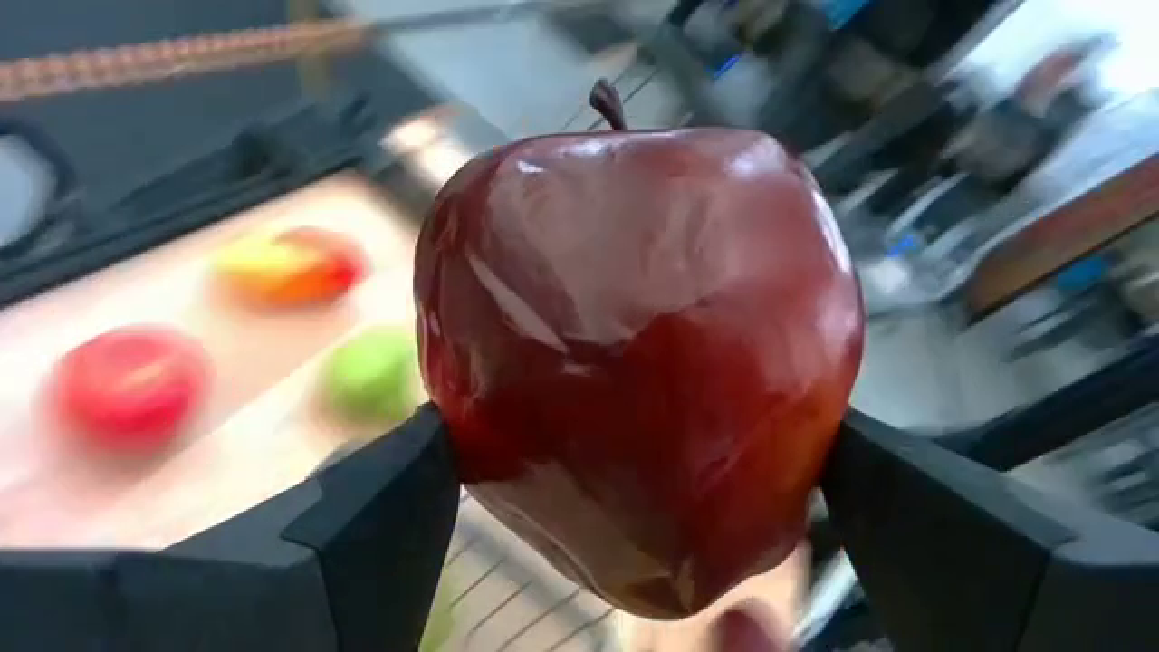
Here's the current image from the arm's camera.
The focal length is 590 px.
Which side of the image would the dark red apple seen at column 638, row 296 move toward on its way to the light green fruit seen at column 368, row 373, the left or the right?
left

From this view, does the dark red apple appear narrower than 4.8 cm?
no

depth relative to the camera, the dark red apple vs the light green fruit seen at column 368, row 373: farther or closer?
closer

